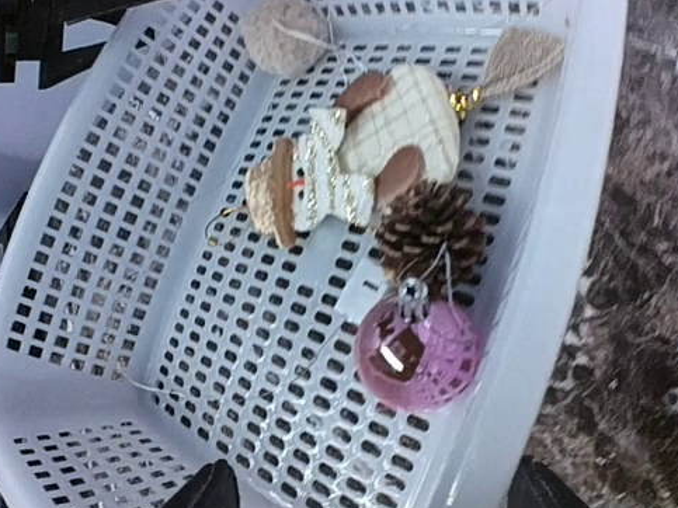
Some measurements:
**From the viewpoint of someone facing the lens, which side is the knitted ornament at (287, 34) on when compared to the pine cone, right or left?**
right

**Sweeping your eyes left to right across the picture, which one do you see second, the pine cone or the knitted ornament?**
the pine cone

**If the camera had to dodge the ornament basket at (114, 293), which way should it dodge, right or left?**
right

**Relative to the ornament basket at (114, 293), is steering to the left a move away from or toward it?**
toward

